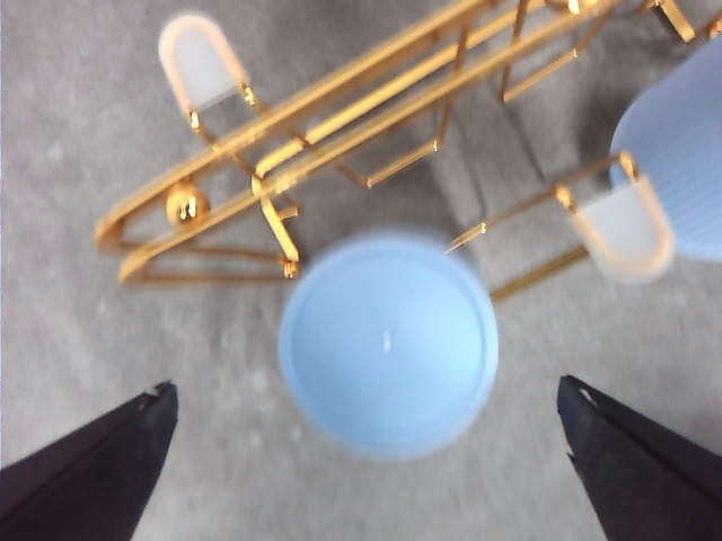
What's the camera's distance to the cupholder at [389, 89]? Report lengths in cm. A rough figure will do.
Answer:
Around 28 cm
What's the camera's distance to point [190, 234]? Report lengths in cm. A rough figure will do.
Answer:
Around 11 cm
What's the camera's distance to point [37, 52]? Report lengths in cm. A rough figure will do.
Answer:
Around 31 cm
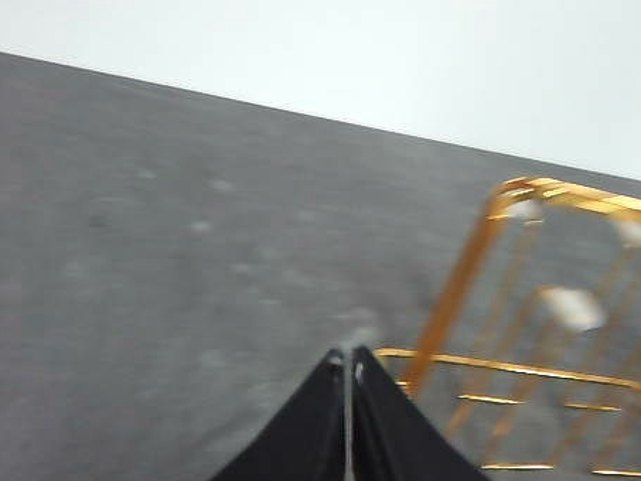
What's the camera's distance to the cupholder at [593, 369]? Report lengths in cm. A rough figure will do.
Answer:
Around 52 cm
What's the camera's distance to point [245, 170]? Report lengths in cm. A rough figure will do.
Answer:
Around 62 cm
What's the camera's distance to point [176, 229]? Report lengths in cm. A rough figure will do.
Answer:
Around 51 cm
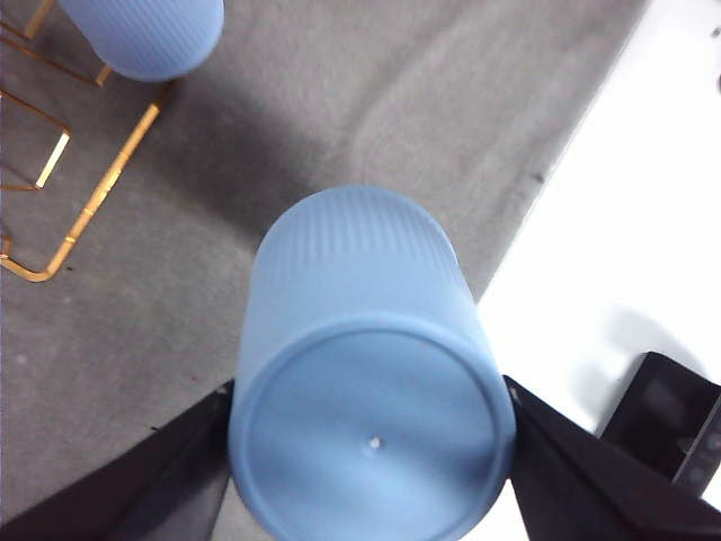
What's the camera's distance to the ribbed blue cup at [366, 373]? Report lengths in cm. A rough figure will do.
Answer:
Around 10 cm
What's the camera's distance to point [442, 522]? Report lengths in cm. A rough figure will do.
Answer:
Around 10 cm
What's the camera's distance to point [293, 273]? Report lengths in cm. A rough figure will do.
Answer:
Around 12 cm
